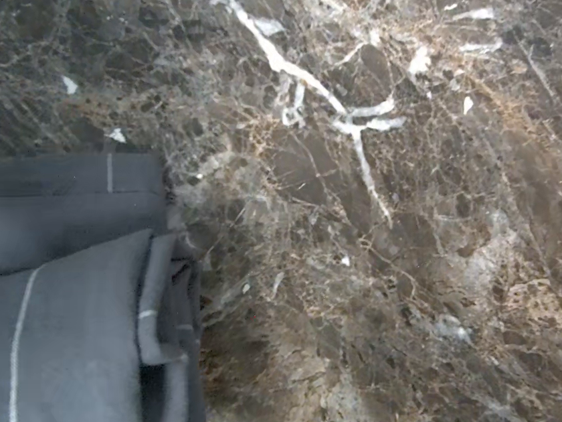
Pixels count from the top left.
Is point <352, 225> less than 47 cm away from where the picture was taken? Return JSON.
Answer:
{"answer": true}
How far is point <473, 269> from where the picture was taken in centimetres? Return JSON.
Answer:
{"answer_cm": 19.9}
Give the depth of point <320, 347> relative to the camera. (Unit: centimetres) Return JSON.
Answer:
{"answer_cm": 19.0}
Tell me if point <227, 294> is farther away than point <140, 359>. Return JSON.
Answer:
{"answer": true}
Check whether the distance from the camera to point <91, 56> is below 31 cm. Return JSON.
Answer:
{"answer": true}
